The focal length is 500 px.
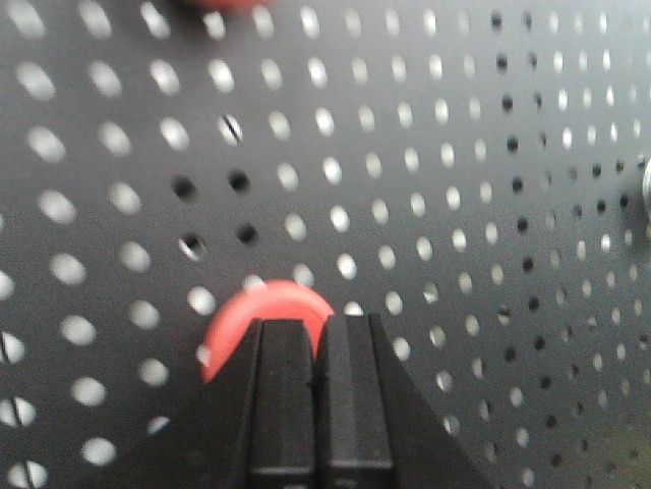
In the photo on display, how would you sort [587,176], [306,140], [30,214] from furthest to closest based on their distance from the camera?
[587,176] → [306,140] → [30,214]

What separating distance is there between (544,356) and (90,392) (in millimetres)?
167

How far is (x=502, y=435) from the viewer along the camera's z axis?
0.636 feet

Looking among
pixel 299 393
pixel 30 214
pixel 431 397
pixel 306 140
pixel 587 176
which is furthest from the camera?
pixel 587 176

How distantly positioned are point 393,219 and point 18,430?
12.2cm

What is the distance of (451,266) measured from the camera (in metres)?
0.183

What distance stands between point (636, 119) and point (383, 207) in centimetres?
13.8

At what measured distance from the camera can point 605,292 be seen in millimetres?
219

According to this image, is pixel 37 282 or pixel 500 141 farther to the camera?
pixel 500 141

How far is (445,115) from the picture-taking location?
0.181 metres

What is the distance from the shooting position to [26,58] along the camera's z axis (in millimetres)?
126

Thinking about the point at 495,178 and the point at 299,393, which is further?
the point at 495,178

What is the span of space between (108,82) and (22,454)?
0.097 meters

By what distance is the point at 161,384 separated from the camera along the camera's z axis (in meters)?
0.139

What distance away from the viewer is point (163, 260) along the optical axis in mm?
139

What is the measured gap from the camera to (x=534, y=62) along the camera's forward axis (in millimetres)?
200

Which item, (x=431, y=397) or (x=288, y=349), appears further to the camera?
(x=431, y=397)

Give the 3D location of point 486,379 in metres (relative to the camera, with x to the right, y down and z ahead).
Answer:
(0.065, 0.058, 0.189)

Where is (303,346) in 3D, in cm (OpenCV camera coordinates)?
(-0.2, 2.5, 10.0)

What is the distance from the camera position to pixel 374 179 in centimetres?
16.9

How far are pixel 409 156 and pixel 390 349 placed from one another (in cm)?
9.3

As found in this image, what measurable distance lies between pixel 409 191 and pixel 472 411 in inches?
3.38

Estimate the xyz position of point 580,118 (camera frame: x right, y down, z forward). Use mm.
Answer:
(111, -44, 210)
